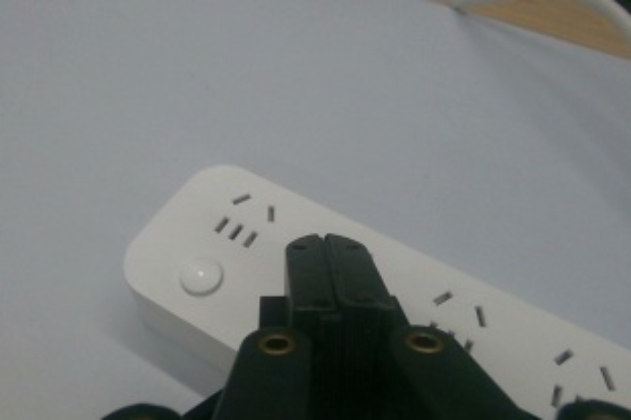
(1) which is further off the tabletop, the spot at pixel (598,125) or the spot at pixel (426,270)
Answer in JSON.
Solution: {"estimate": "spot at pixel (426,270)"}
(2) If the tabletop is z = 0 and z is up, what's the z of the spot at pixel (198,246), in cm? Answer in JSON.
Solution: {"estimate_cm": 3.1}
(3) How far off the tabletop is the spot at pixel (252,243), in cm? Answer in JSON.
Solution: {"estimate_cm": 3.1}
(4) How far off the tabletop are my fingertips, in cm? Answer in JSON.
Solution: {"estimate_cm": 7.3}
